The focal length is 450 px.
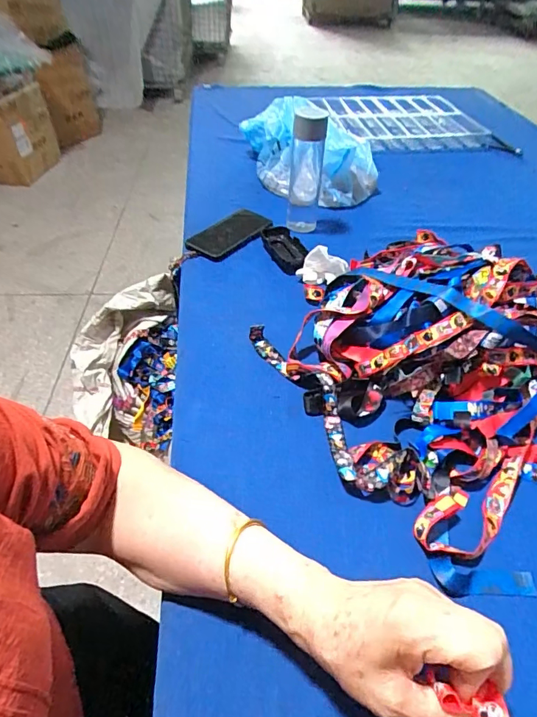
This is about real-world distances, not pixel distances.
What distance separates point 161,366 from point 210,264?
49.7 centimetres

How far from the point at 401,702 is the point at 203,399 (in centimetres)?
36.1

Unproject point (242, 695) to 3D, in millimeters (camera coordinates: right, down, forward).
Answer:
(-20, 254, 338)

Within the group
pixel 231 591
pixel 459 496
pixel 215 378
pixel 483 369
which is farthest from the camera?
pixel 215 378

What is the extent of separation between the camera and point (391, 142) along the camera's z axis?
117.1 cm

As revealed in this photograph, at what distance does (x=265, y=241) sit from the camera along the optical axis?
0.80 meters

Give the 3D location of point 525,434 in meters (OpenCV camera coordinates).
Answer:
(0.299, 0.088, 0.521)

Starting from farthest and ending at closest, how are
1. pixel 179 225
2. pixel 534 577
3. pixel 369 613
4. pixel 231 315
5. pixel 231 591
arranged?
pixel 179 225 > pixel 231 315 > pixel 534 577 > pixel 231 591 > pixel 369 613

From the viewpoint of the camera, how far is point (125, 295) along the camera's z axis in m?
1.16

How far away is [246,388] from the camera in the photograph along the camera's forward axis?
0.56 meters

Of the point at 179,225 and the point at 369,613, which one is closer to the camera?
the point at 369,613

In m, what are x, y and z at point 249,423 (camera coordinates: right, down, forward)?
(-0.023, 0.077, 0.532)

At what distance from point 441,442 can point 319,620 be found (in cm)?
24.8

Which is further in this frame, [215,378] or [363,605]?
[215,378]

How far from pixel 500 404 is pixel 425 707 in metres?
0.33

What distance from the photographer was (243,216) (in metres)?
0.84

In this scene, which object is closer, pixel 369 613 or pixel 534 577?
pixel 369 613

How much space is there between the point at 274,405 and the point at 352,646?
11.43 inches

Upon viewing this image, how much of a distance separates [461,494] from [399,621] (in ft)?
0.74

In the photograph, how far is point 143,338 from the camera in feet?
3.89

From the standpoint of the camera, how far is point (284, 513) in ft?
1.46

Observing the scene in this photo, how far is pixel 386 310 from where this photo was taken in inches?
22.10

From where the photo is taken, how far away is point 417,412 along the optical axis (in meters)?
0.53
